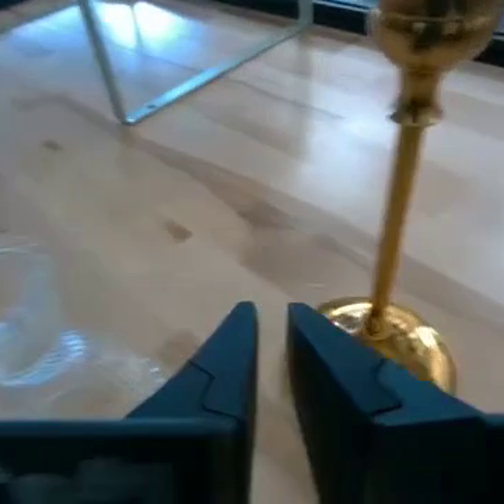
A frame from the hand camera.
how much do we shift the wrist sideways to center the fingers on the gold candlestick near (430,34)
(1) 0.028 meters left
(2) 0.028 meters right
2
